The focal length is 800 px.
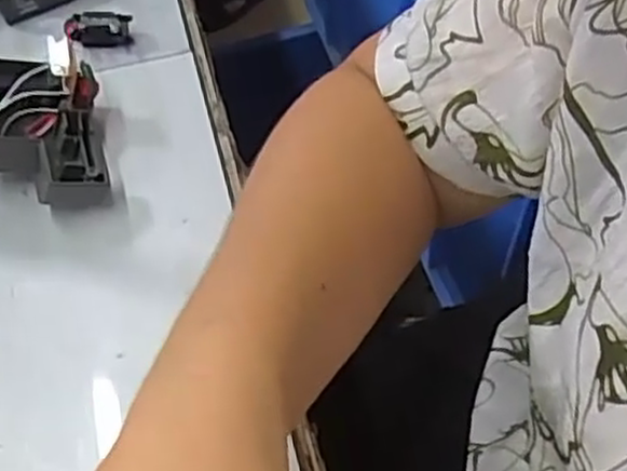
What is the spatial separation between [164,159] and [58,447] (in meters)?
0.147

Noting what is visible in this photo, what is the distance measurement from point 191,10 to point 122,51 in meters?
0.056

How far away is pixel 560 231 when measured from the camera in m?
0.266

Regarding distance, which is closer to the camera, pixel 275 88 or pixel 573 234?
pixel 573 234

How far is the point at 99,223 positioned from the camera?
14.70 inches

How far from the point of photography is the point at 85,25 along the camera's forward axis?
42.7 cm

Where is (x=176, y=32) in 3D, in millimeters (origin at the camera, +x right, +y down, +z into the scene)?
(-76, -112, 445)

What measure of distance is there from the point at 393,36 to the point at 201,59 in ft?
0.510

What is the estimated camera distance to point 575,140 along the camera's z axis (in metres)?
0.246

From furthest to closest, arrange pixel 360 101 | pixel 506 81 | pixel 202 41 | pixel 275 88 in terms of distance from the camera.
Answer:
pixel 275 88
pixel 202 41
pixel 360 101
pixel 506 81

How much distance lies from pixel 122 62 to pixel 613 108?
0.279m

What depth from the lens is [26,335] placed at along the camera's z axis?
1.098 ft

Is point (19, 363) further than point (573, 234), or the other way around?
point (19, 363)

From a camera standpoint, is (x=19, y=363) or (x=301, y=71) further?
(x=301, y=71)

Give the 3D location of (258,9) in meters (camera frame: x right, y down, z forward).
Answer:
(-0.117, -0.482, 1.709)

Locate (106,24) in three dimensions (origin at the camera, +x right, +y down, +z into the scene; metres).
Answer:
(-0.110, -0.112, 0.428)

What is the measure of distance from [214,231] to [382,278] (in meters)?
0.102

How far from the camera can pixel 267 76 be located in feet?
3.205

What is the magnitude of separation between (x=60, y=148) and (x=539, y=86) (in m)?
0.233

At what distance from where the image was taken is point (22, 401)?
12.58 inches

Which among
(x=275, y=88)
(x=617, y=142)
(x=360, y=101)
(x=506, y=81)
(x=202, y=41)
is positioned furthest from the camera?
(x=275, y=88)

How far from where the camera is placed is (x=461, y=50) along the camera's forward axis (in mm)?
281

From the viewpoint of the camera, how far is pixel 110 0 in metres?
0.454
